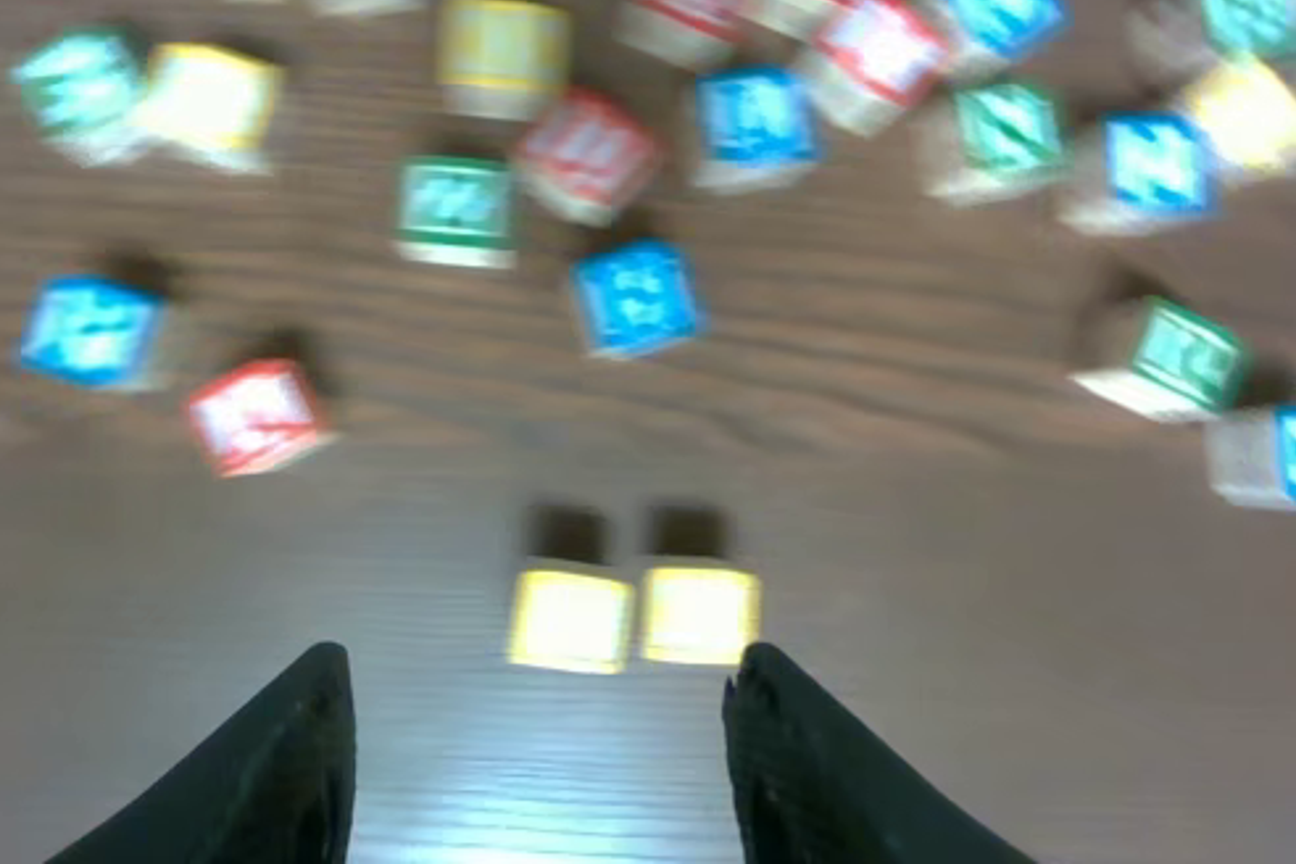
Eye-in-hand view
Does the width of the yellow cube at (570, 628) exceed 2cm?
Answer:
Yes
